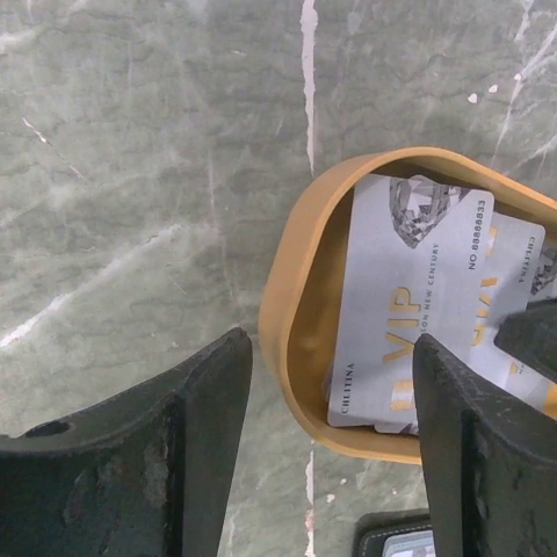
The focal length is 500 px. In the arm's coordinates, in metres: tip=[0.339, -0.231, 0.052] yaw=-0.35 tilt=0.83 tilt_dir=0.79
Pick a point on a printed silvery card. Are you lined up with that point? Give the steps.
Printed silvery card: at (419, 221)
Where the gripper would land if it went straight down: (305, 323)
Error right in the image ≈ 0.035 m
Error up in the image ≈ 0.034 m
Image right, in the arm's axes = (cos(yaw), sin(yaw)) = (cos(-0.35), sin(-0.35)) = (0.939, -0.343)
Image up, in the arm's axes = (-sin(yaw), cos(yaw)) = (0.343, 0.939)
Move = error right × image right + error up × image up = 0.035 × (0.939, -0.343) + 0.034 × (0.343, 0.939) = (0.045, 0.020) m
Target = tip + move = (0.339, -0.231) + (0.045, 0.020) = (0.384, -0.211) m
Length of the move = √(0.045² + 0.020²) = 0.049 m
Lined up (within 0.02 m)? 0.049 ≥ 0.02, so no
